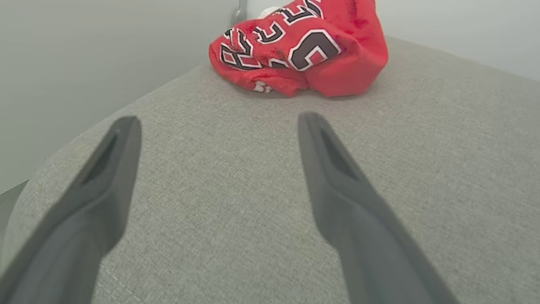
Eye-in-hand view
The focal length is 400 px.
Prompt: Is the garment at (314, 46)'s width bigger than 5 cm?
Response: Yes.

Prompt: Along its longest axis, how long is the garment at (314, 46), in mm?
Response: I'd guess 152 mm.

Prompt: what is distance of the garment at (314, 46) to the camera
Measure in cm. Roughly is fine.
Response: The depth is 36 cm.

